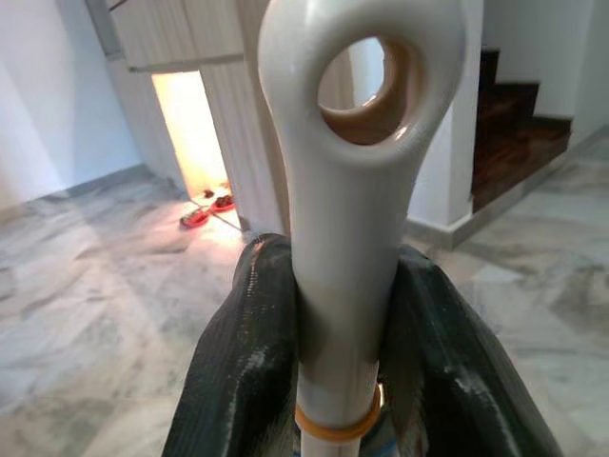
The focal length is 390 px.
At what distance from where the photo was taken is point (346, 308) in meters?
0.07

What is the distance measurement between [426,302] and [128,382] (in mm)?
1198

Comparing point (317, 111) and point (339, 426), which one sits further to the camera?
point (339, 426)

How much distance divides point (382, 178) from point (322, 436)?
71mm

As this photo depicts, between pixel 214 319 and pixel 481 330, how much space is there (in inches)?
1.78

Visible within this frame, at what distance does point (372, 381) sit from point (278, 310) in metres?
0.04

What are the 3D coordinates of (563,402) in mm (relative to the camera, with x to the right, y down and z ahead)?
(571, 394, 868)

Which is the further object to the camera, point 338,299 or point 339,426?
point 339,426

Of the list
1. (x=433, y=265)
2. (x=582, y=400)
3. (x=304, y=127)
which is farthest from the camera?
(x=582, y=400)

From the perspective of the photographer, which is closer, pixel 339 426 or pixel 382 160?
pixel 382 160

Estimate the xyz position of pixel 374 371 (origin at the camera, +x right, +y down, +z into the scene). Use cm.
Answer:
(1.5, 3.4, 9.0)

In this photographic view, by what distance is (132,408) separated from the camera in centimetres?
98.7

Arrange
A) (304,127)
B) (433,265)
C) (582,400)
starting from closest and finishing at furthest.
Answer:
(304,127) → (433,265) → (582,400)

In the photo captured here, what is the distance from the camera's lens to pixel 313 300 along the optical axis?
0.240ft

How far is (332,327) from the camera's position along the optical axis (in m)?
0.07

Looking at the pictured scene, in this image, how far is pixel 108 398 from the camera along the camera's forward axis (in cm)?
102.7

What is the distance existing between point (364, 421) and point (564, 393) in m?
1.02

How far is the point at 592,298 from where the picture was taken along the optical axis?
108.3 centimetres

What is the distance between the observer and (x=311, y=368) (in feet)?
0.28

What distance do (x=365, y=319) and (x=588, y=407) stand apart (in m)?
1.06

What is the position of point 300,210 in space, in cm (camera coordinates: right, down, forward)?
(-0.1, -0.3, 6.6)

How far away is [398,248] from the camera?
0.07 metres

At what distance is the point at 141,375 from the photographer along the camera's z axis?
1.08m
